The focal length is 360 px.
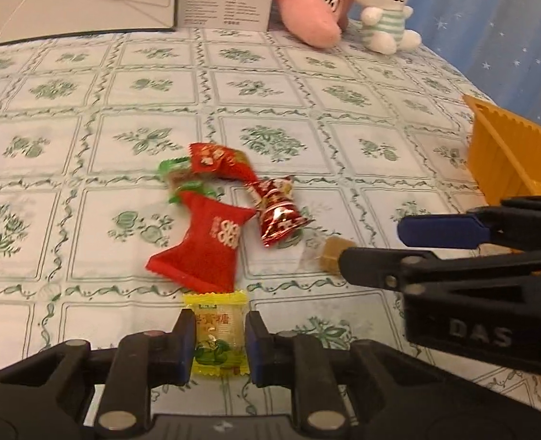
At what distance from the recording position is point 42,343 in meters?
0.146

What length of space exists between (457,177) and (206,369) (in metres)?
0.298

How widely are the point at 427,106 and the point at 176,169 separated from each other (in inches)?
13.52

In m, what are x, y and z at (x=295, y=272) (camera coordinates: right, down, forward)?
(0.015, 0.031, 0.211)

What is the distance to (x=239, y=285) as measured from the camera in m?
0.197

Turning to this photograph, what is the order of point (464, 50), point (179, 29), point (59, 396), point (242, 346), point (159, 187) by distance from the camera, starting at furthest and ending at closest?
point (464, 50)
point (179, 29)
point (159, 187)
point (242, 346)
point (59, 396)

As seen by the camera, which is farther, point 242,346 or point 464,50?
point 464,50

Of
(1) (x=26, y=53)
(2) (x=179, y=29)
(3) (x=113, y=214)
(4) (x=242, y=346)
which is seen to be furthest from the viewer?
(2) (x=179, y=29)

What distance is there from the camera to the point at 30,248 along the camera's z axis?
0.179m

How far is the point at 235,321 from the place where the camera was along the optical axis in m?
0.150

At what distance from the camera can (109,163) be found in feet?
0.787

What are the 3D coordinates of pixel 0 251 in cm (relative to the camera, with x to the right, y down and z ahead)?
(-16.3, 1.8, 17.3)

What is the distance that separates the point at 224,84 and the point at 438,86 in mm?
344

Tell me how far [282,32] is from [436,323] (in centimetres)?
50.2

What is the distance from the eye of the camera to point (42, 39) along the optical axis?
14.73 inches

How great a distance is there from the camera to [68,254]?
184mm

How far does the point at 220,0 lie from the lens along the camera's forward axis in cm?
43.3

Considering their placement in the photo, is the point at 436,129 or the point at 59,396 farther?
the point at 436,129

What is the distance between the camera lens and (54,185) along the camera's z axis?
0.216m

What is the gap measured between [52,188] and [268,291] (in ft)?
0.529

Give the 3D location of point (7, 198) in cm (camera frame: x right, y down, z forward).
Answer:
(-18.0, -1.7, 19.9)

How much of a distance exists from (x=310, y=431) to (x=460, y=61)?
999mm

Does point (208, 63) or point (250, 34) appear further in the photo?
point (250, 34)
